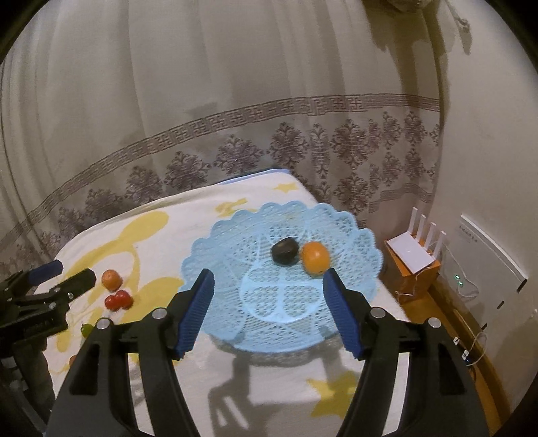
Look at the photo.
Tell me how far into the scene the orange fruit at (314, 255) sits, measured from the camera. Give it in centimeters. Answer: Somewhere near 23.7 cm.
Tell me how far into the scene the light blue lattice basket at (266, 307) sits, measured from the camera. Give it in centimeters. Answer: Somewhere near 22.1 cm.
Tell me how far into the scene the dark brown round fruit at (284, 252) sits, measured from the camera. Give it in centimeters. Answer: Somewhere near 26.1 cm.
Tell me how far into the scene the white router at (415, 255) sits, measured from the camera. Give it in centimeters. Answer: Somewhere near 73.4 cm.
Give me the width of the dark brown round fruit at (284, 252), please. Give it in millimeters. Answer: That'd be about 38 mm.
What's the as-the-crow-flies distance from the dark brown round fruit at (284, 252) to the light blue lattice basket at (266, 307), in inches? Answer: Looks like 2.9 in.
